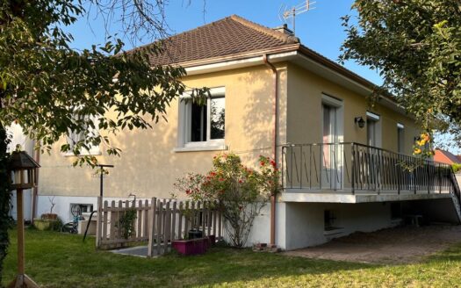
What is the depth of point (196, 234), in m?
9.15
